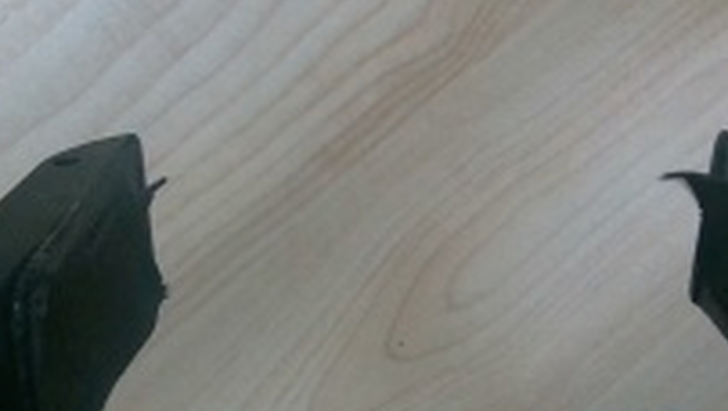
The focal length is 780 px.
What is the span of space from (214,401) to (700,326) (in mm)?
136

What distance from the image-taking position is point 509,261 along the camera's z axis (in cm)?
21.4

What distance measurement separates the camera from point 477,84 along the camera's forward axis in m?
0.21

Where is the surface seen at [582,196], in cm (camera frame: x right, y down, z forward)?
(6.0, -0.3, 21.3)

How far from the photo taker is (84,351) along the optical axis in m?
0.08

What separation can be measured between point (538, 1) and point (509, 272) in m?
0.07

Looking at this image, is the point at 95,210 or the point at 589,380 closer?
the point at 95,210

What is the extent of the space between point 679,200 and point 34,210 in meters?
0.18

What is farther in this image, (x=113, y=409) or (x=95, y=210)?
(x=113, y=409)

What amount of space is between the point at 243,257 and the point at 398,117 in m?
0.06

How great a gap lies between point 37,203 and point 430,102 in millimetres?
140

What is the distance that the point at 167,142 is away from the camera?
214 mm

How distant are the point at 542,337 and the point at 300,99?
0.09 metres

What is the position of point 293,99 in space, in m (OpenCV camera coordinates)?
(-0.019, -0.029, 0.213)

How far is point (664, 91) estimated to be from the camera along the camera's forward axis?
8.33 inches

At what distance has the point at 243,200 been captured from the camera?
0.703 ft

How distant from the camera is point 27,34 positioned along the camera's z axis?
21.4 centimetres

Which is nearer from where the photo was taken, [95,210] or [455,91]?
[95,210]

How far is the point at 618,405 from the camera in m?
0.21

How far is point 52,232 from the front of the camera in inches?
3.19

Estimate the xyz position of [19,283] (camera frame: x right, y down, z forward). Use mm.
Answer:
(-32, 7, 73)
